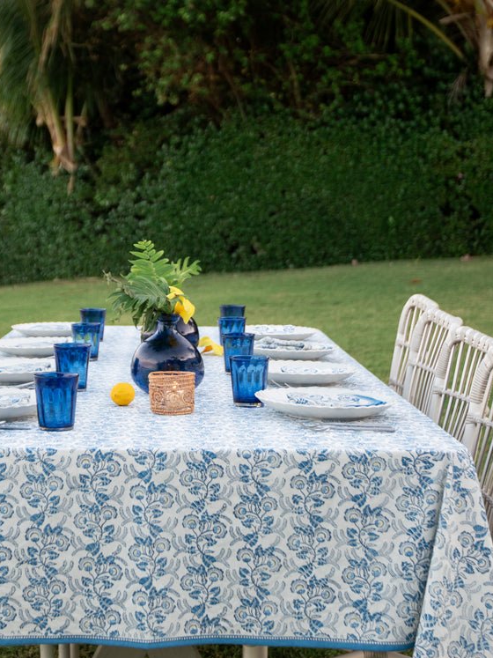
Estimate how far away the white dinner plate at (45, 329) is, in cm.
389.1
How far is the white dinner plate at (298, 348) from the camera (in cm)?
330.5
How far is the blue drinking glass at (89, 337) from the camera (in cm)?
341.0
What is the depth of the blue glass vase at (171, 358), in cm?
268.4
